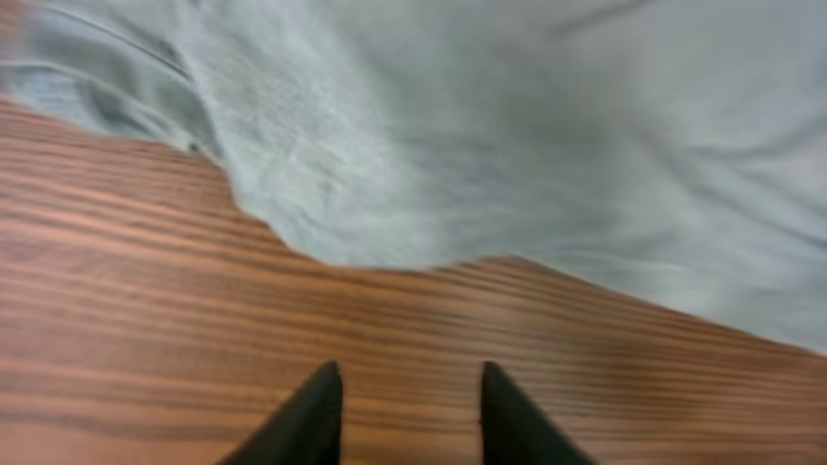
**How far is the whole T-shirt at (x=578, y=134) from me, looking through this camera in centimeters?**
approx. 17 cm

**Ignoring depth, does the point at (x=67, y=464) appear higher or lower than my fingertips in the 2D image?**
lower

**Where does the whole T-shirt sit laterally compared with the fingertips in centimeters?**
7 cm right

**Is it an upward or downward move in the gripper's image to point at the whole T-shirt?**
up

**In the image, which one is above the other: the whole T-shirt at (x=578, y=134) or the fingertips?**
the whole T-shirt at (x=578, y=134)

